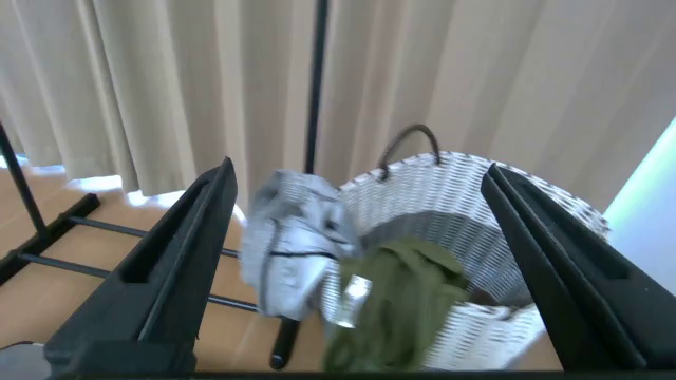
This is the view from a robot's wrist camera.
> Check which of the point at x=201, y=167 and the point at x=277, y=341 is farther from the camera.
the point at x=201, y=167
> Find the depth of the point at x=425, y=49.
78.5 cm
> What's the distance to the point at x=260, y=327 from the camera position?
78.5 cm
